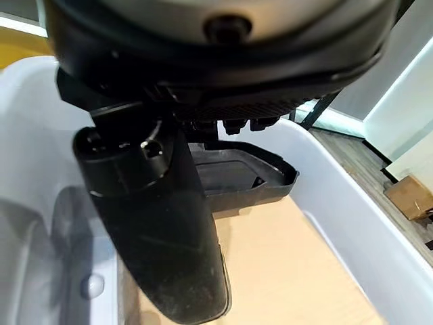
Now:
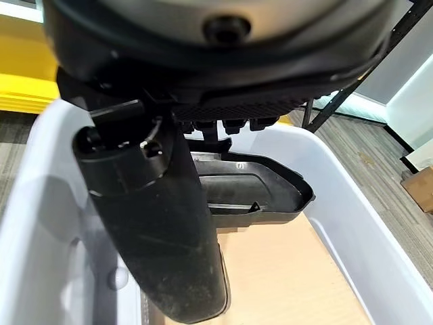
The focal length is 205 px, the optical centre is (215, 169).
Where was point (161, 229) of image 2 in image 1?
on the gripper
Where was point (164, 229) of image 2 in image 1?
on the gripper
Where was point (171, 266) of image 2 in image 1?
on the gripper
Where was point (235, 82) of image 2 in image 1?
on the gripper
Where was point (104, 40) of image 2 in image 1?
on the gripper
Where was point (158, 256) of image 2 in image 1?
on the gripper
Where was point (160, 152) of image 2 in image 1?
on the gripper
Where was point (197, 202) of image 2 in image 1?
on the gripper
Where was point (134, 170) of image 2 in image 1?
on the gripper
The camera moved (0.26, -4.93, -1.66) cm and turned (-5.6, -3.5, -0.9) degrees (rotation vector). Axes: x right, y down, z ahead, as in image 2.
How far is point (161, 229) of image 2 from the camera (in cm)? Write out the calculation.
In image 1: it moves with the camera, so can't triangulate
Estimated depth ≈ 7.2 cm
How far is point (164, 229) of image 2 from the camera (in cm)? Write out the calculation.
In image 1: it moves with the camera, so can't triangulate
Estimated depth ≈ 7.2 cm
